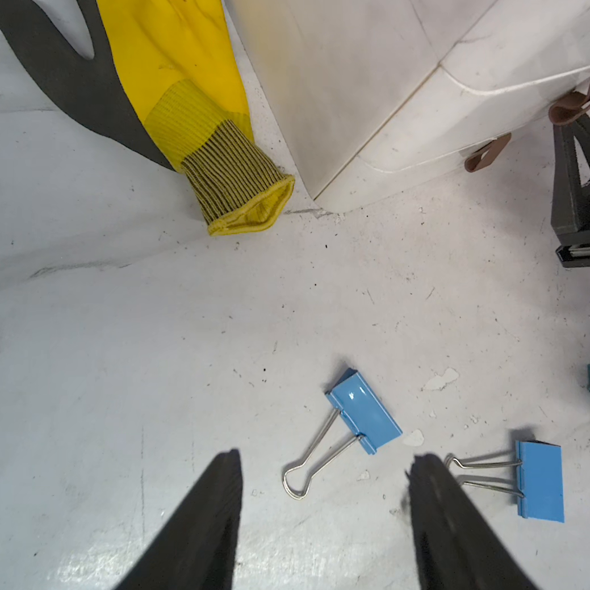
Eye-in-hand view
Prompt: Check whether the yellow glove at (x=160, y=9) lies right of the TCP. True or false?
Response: false

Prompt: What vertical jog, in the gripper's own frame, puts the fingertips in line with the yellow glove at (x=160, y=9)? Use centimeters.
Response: up by 11.1 centimeters

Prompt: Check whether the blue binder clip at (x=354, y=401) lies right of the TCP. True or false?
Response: true

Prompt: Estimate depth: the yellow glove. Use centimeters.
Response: 25.1 centimeters

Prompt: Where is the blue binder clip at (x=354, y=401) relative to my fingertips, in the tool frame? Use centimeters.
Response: right by 1.5 centimeters; down by 11.1 centimeters; forward by 12.9 centimeters

